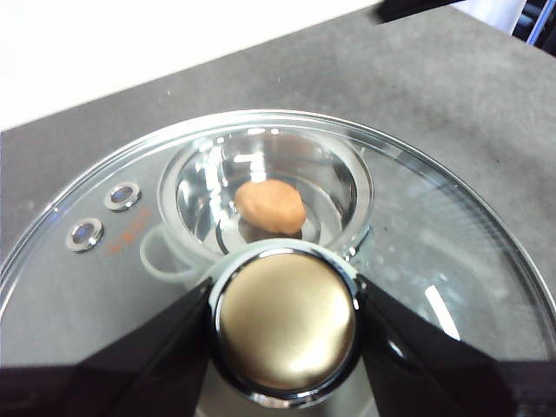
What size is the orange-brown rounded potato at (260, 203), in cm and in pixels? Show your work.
Actual span ≈ 8.3 cm
Opposite edges: (235, 201), (304, 209)
Span in the image = √((304 − 235)² + (209 − 201)²) = 69 px
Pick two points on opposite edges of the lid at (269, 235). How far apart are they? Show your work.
Actual span ≈ 27.6 cm
Opposite edges: (21, 239), (510, 233)
Span in the image = √((510 − 21)² + (239 − 233)²) = 489 px
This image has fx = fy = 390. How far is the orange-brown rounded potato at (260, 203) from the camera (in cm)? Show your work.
Distance from the camera = focal length × actual span ÷ span in the image = 390 × 8.3 ÷ 69 = 46.9 cm
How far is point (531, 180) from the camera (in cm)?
62.7
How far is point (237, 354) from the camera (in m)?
0.098
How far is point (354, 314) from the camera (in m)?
0.106
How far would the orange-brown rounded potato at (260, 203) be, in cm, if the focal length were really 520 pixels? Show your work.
Distance from the camera = focal length × actual span ÷ span in the image = 520 × 8.3 ÷ 69 = 62.6 cm
